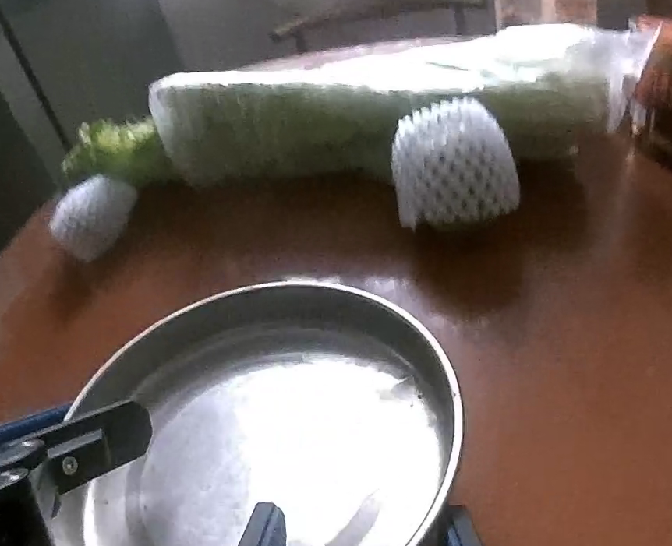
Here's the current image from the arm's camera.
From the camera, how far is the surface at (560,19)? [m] I'd say 0.353 m.
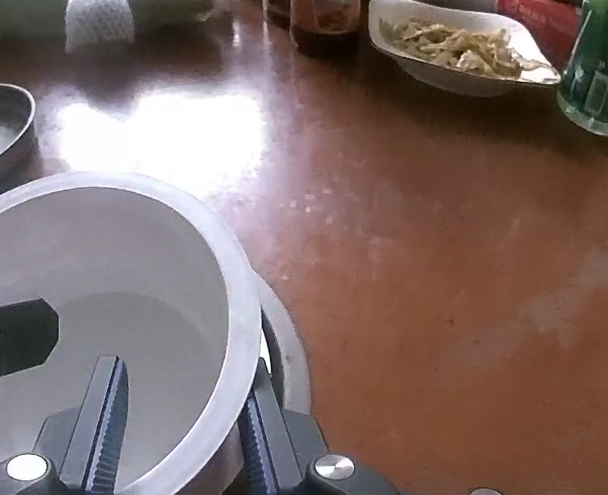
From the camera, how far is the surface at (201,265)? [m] I'd say 0.142 m.
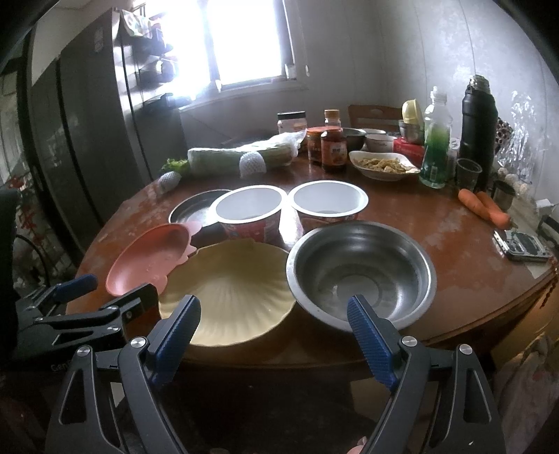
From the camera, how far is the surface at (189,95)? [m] I'd say 1.053 m.
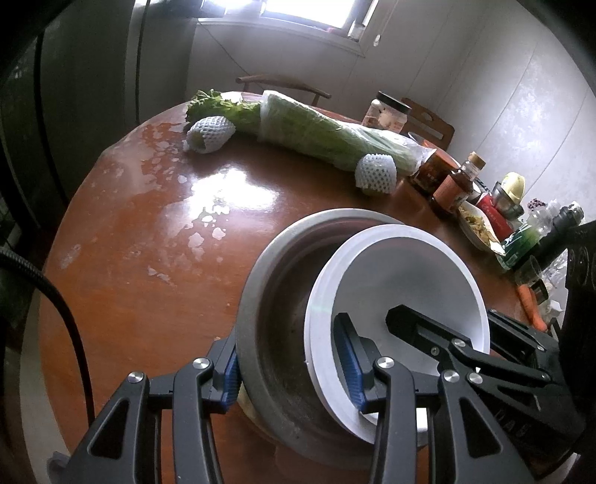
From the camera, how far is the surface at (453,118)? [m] I'd say 0.954 m.
